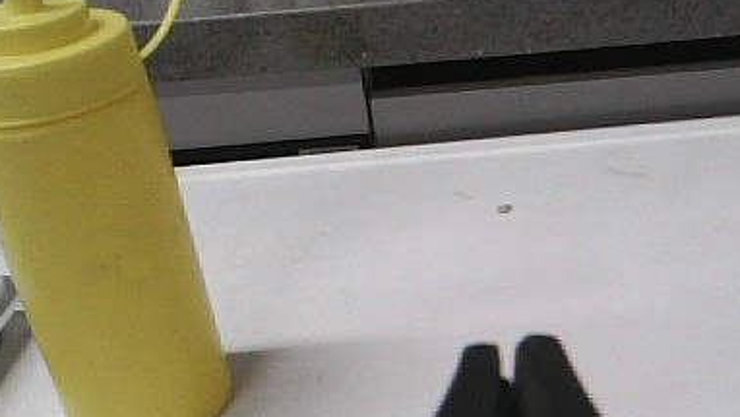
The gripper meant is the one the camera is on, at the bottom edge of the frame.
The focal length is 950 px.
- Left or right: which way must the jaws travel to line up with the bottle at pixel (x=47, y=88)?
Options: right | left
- left
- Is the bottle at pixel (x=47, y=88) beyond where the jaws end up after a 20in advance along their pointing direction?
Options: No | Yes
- No
